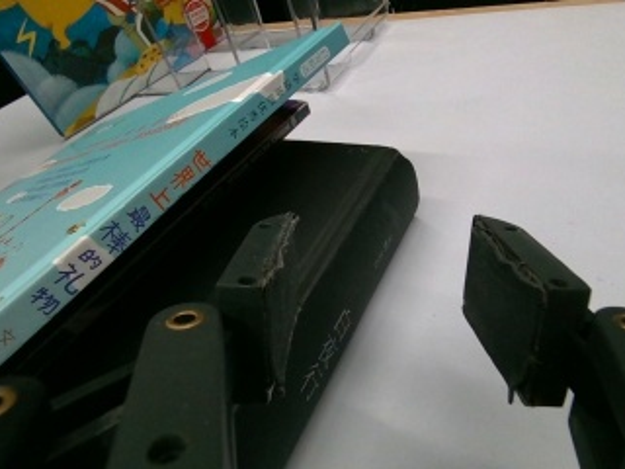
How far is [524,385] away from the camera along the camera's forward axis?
75mm

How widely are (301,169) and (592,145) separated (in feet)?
0.496

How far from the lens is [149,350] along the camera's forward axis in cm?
6.5

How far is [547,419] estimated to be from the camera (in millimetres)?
123

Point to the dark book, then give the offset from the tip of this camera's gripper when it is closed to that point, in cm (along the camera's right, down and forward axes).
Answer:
(327, 256), offset (-1.3, 0.1, 3.6)

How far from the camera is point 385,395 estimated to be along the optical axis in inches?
5.63

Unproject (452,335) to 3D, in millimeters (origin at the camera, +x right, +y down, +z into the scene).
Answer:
(52, 37, 152)

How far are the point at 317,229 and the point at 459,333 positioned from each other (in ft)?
0.213

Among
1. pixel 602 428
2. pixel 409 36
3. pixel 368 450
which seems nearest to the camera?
pixel 602 428

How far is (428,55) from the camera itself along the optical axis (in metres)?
0.337

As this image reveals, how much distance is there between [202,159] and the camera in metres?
0.129

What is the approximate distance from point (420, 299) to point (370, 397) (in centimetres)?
4.5

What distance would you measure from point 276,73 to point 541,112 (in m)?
0.168

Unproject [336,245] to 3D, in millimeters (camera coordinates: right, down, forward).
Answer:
(9, 4, 150)

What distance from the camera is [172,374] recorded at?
6.0cm

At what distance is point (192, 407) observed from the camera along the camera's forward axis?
0.054 m

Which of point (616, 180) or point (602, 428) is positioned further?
point (616, 180)

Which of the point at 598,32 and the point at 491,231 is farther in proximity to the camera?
the point at 598,32
